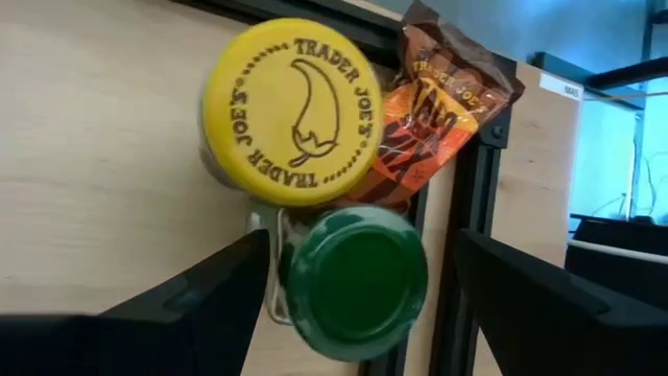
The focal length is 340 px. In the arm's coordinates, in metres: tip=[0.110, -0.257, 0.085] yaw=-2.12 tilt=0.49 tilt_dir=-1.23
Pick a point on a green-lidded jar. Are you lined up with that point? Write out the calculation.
Green-lidded jar: pixel (357, 278)
Spot straight below the gripper: (364, 243)
Error right in the picture ≈ -0.006 m
Error up in the picture ≈ -0.009 m
Picture right, in the arm's axes = (cos(yaw), sin(yaw)) = (cos(-2.12), sin(-2.12)) = (-0.522, -0.853)
Picture up, in the arm's axes = (-sin(yaw), cos(yaw)) = (0.853, -0.522)
Move = error right × picture right + error up × picture up = -0.006 × (-0.522, -0.853) + (-0.009) × (0.853, -0.522) = (-0.005, 0.010) m
New position = tip + move = (0.110, -0.257) + (-0.005, 0.010) = (0.105, -0.247) m
Distance to move = √((-0.005)² + 0.010²) = 0.011 m
Lined up (within 0.02 m)? 0.011 < 0.02, so yes
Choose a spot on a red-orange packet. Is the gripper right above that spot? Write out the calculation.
Red-orange packet: pixel (438, 99)
Spot straight below the gripper: (364, 243)
Error right in the picture ≈ 0.069 m
Error up in the picture ≈ 0.067 m
Picture right, in the arm's axes = (cos(yaw), sin(yaw)) = (cos(-2.12), sin(-2.12)) = (-0.522, -0.853)
Picture up, in the arm's axes = (-sin(yaw), cos(yaw)) = (0.853, -0.522)
Move = error right × picture right + error up × picture up = 0.069 × (-0.522, -0.853) + 0.067 × (0.853, -0.522) = (0.021, -0.094) m
New position = tip + move = (0.110, -0.257) + (0.021, -0.094) = (0.131, -0.351) m
Distance to move = √(0.021² + (-0.094)²) = 0.096 m
Lined up (within 0.02 m)? 0.096 ≥ 0.02, so no
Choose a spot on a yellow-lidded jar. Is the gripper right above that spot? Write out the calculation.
Yellow-lidded jar: pixel (291, 109)
Spot straight below the gripper: (364, 243)
Error right in the picture ≈ -0.027 m
Error up in the picture ≈ 0.039 m
Picture right, in the arm's axes = (cos(yaw), sin(yaw)) = (cos(-2.12), sin(-2.12)) = (-0.522, -0.853)
Picture up, in the arm's axes = (-sin(yaw), cos(yaw)) = (0.853, -0.522)
Move = error right × picture right + error up × picture up = -0.027 × (-0.522, -0.853) + 0.039 × (0.853, -0.522) = (0.047, 0.003) m
New position = tip + move = (0.110, -0.257) + (0.047, 0.003) = (0.157, -0.254) m
Distance to move = √(0.047² + 0.003²) = 0.047 m
Lined up (within 0.02 m)? 0.047 ≥ 0.02, so no
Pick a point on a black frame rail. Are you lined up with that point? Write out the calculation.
Black frame rail: pixel (472, 209)
Spot straight below the gripper: (364, 243)
Error right in the picture ≈ 0.113 m
Error up in the picture ≈ 0.005 m
Picture right, in the arm's axes = (cos(yaw), sin(yaw)) = (cos(-2.12), sin(-2.12)) = (-0.522, -0.853)
Picture up, in the arm's axes = (-sin(yaw), cos(yaw)) = (0.853, -0.522)
Move = error right × picture right + error up × picture up = 0.113 × (-0.522, -0.853) + 0.005 × (0.853, -0.522) = (-0.055, -0.099) m
New position = tip + move = (0.110, -0.257) + (-0.055, -0.099) = (0.055, -0.356) m
Distance to move = √((-0.055)² + (-0.099)²) = 0.113 m
Lined up (within 0.02 m)? 0.113 ≥ 0.02, so no
